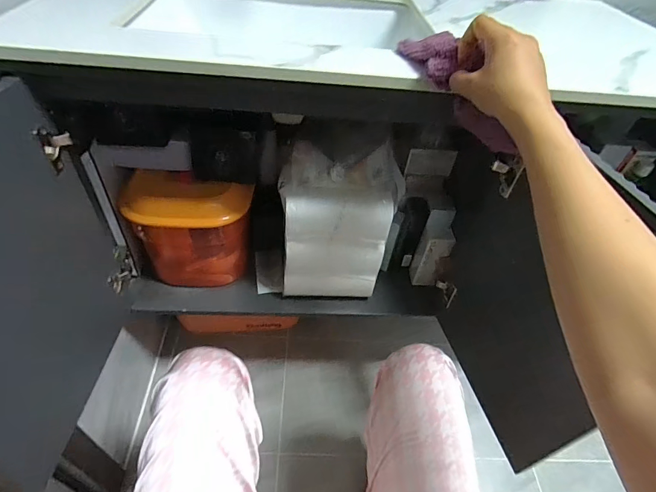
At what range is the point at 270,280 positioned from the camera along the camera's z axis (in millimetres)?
790

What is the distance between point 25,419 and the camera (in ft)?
1.638

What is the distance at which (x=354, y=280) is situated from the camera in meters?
0.742

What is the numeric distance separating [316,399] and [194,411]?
584 millimetres

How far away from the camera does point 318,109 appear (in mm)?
632

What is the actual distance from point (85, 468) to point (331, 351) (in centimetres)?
57.9

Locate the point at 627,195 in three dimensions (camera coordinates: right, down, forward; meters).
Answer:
(0.289, -0.049, 0.368)

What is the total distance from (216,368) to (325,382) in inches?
22.74

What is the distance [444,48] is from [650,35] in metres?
0.480

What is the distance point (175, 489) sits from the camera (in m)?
0.384

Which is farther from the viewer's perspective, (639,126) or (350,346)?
(350,346)

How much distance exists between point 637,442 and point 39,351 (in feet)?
2.067

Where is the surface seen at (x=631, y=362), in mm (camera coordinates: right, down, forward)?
(182, 70, 229)

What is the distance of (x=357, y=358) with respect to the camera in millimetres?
1028

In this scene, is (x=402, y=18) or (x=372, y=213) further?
(x=402, y=18)

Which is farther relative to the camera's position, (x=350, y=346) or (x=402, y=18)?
(x=350, y=346)

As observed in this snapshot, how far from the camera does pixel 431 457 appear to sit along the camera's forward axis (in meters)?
0.433

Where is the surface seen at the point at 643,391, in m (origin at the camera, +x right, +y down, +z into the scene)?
(0.181, 0.083, 0.219)

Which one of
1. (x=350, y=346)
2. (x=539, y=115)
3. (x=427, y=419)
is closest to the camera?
(x=539, y=115)

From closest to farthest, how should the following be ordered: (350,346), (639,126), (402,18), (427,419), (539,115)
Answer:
(539,115)
(427,419)
(639,126)
(402,18)
(350,346)

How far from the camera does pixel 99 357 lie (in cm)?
62.6

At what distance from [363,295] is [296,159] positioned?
0.986ft

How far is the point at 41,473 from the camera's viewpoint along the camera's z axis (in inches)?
20.49
